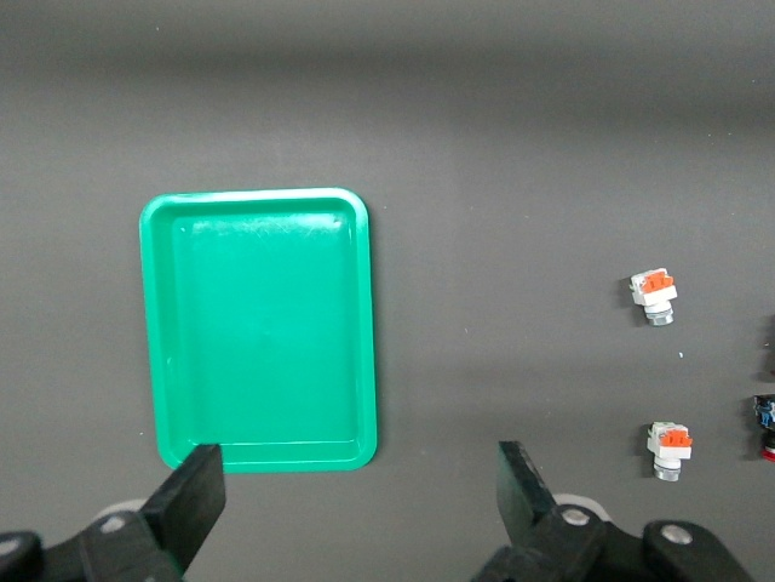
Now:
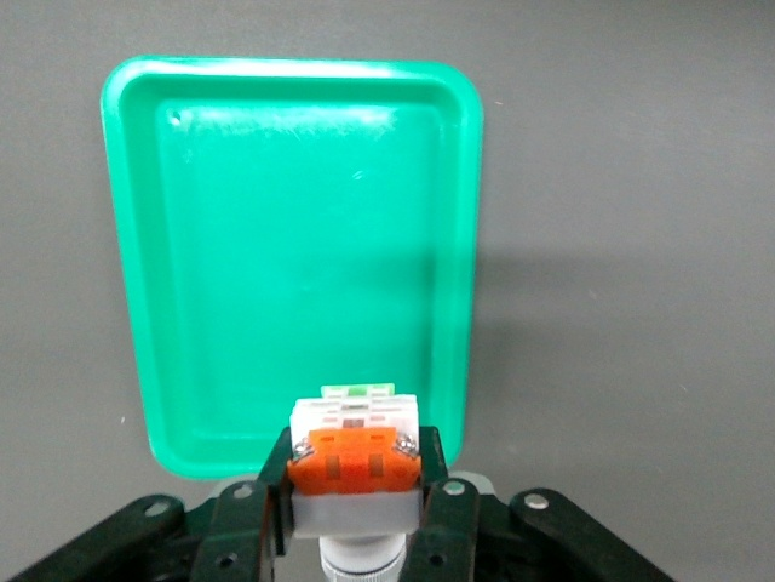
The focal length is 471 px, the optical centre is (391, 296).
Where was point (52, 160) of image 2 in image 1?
[108, 257]
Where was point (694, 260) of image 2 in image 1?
[537, 304]
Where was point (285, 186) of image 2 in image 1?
[251, 266]
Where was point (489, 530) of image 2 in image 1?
on the gripper
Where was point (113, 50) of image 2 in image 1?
[149, 191]
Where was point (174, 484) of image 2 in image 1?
hidden
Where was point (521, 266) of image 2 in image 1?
[412, 313]
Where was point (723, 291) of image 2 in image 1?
[563, 326]
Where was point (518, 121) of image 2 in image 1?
[399, 218]
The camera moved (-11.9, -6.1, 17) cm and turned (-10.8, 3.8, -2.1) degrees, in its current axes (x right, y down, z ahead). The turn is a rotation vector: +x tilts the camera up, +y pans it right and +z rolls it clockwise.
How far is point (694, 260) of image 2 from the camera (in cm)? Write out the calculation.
Same point in image 1: (537, 304)
Lens distortion: small
With the camera's turn undone = (537, 304) rotated by (10.8, -3.8, 2.1) degrees = (506, 220)
Shift in x = 506 − 694 = -188 px
Pixels from centre = 506 − 391 = 115 px
Depth = (focal length × move right − pixels from centre × move ahead) ÷ shift = (471 × (-11.9) − 115 × 17) ÷ (-188) = (-5604.9 − 1955) ÷ (-188) = -7559.9 ÷ (-188) = 40.2 cm
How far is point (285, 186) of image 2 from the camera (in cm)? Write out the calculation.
Same point in image 1: (251, 266)
Lens distortion: small
With the camera's turn undone = (251, 266) rotated by (10.8, -3.8, 2.1) degrees = (214, 167)
Shift in x = 214 − 285 = -71 px
Pixels from centre = 214 − 391 = -177 px
Depth = (focal length × move right − pixels from centre × move ahead) ÷ shift = (471 × (-11.9) − (-177) × 17) ÷ (-71) = (-5604.9 − (-3009)) ÷ (-71) = -2595.9 ÷ (-71) = 36.6 cm
